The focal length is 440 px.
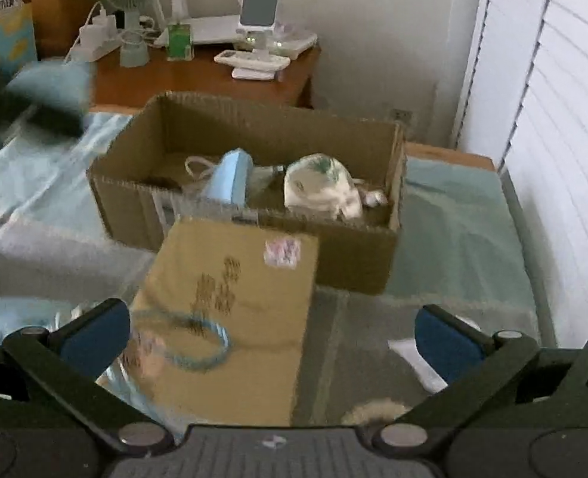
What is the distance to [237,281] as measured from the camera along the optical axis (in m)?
0.241

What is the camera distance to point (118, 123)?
0.489 meters

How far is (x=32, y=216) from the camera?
36.2cm

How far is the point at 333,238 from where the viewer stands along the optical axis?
0.281m

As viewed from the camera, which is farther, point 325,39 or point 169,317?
point 325,39

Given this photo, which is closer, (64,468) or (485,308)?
(64,468)

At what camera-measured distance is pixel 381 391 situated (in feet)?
0.841

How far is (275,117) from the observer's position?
0.381 meters

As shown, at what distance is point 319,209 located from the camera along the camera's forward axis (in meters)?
0.330

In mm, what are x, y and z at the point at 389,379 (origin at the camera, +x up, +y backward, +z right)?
(-87, -262, 59)

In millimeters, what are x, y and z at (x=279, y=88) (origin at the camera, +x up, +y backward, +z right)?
(251, -711, -24)

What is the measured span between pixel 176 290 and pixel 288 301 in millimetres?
60

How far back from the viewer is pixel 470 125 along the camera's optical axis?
0.819 meters

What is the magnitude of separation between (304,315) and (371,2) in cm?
82.7

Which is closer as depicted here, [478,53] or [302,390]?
[302,390]

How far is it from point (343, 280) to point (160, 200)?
138 mm

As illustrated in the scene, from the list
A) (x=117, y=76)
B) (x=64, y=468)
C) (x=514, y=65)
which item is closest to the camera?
(x=64, y=468)

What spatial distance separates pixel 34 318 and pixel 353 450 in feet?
0.820

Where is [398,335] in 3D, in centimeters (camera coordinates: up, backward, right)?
(-6.5, -28.7, 7.0)

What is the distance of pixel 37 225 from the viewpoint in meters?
0.353

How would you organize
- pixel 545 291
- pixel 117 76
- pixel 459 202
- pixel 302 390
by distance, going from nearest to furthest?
pixel 302 390 < pixel 545 291 < pixel 459 202 < pixel 117 76

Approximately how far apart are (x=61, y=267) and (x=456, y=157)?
0.404 meters

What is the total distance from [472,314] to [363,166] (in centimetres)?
16.3
